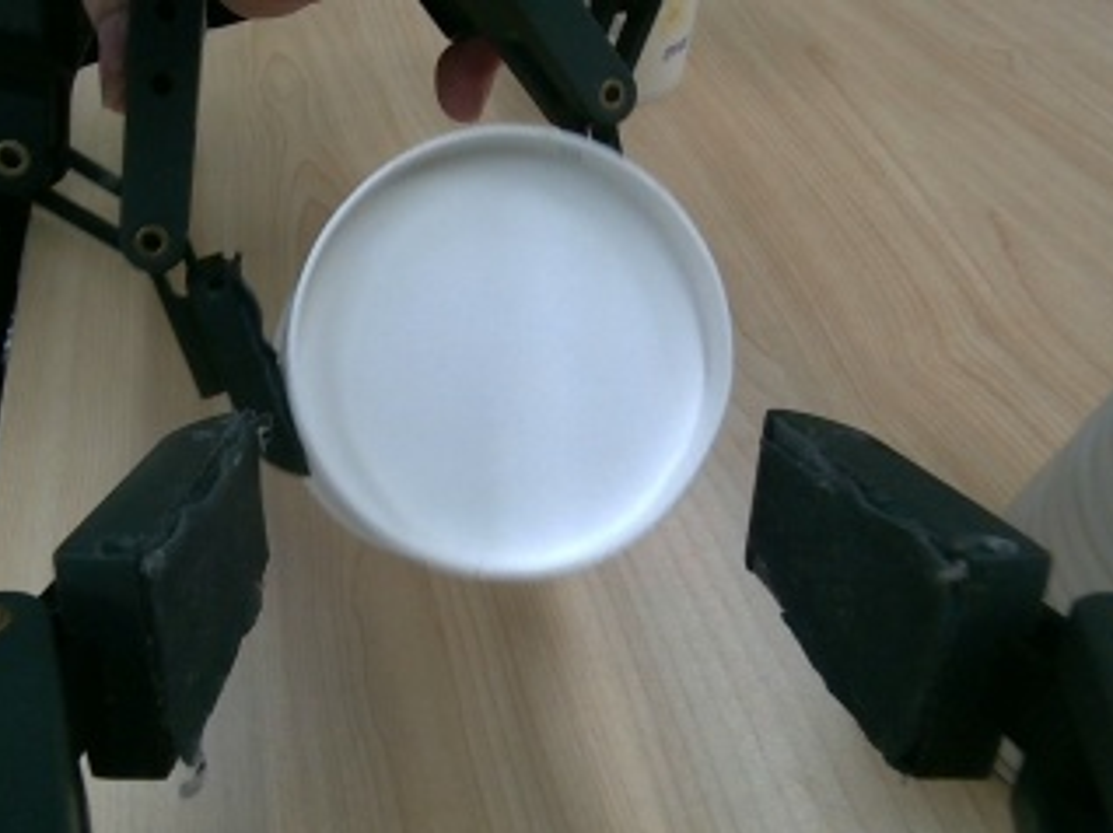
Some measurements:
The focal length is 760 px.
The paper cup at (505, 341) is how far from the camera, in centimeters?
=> 13.5 cm
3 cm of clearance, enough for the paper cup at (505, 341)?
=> No
